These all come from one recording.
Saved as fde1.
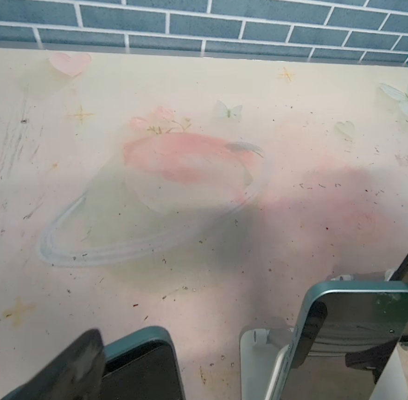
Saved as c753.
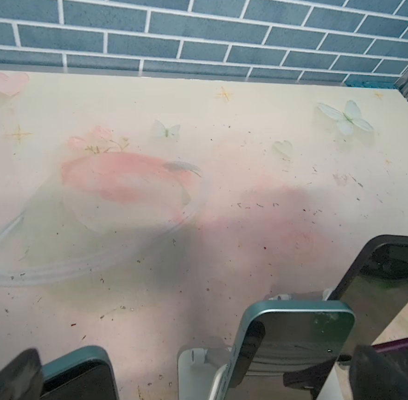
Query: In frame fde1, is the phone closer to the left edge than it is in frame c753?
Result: no
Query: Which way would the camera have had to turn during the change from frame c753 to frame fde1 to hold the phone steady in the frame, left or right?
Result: right
